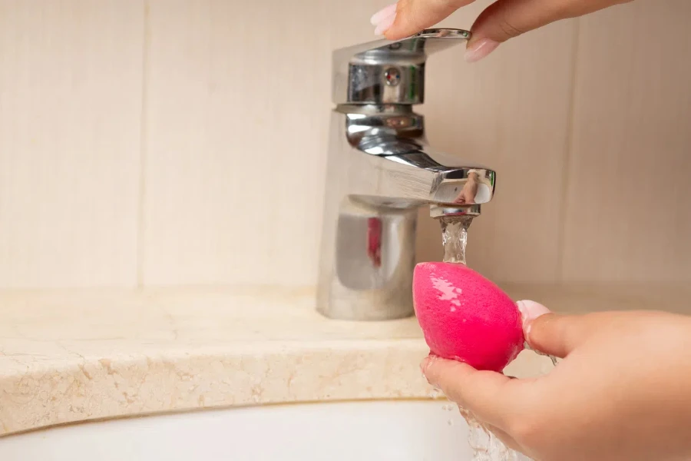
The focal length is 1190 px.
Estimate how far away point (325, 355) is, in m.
0.583
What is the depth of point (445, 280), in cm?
49.5
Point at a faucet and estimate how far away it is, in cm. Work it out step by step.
Location: (386, 178)
Opposite edges: (368, 319), (402, 40)
Apparent size = √((402 − 368)² + (319 − 40)²) = 281 px
True size ≈ 14.7 cm
Distance from the camera = focal length × true size ÷ apparent size = 1190 × 14.7 ÷ 281 = 62.3 cm
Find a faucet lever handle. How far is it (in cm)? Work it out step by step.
Location: (388, 68)
Opposite edges: (333, 90), (468, 36)
Apparent size = √((468 − 333)² + (90 − 36)²) = 145 px
True size ≈ 7.5 cm
Distance from the camera = focal length × true size ÷ apparent size = 1190 × 7.5 ÷ 145 = 61.6 cm
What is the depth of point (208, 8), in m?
0.673
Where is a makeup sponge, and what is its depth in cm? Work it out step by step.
Location: (466, 316)
Opposite edges: (415, 270), (514, 358)
Apparent size = √((514 − 415)² + (358 − 270)²) = 132 px
True size ≈ 5.5 cm
Distance from the camera = focal length × true size ÷ apparent size = 1190 × 5.5 ÷ 132 = 49.6 cm
